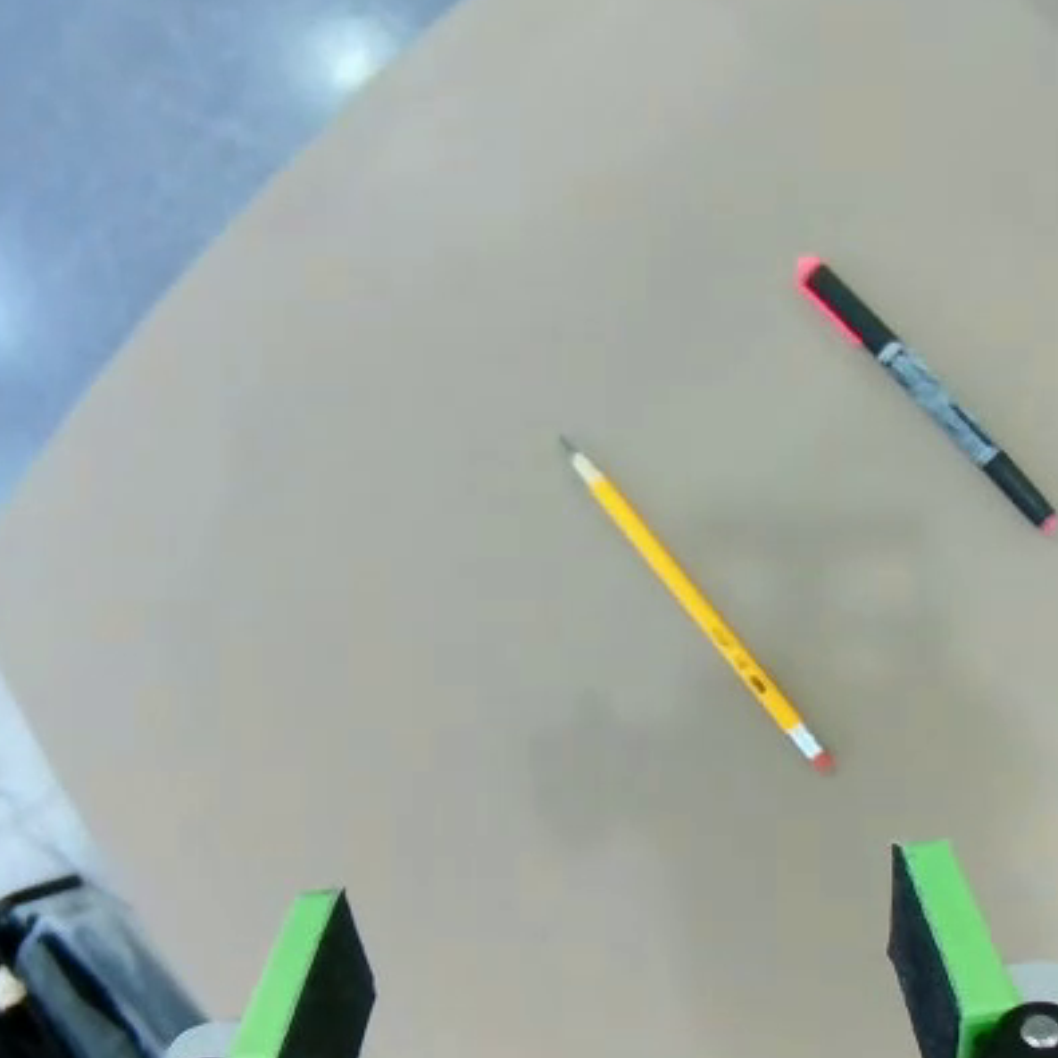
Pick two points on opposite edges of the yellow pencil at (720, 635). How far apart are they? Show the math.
Physical span ≈ 16.5 cm
Endpoints: (561, 438), (828, 769)
Apparent span = √((828 − 561)² + (769 − 438)²) = 425 px
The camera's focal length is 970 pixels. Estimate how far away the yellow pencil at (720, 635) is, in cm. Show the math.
Depth = focal length × physical span / apparent span = 970 × 16.5 / 425 = 37.7 cm
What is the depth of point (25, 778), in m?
1.629
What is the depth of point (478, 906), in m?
0.392
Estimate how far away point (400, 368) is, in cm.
39.8
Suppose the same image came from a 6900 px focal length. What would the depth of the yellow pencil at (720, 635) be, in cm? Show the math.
Depth = focal length × physical span / apparent span = 6900 × 16.5 / 425 = 267.9 cm
